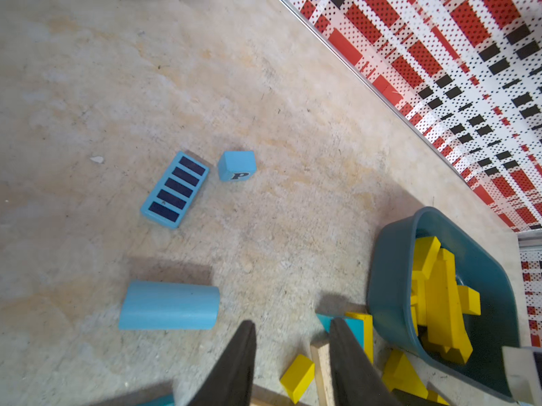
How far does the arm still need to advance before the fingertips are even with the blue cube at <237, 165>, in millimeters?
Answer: 136 mm
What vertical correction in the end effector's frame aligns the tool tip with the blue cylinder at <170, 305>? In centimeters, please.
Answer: 4.2 cm down
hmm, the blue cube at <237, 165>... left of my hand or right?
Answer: left
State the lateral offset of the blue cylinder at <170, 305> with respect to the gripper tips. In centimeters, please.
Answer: 8.3 cm to the left
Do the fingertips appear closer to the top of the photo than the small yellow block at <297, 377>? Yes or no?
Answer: yes
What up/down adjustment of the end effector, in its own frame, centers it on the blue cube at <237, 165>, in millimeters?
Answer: 22 mm up
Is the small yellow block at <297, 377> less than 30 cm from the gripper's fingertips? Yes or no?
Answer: yes
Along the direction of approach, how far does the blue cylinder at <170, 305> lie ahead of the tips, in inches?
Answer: 1.9 in
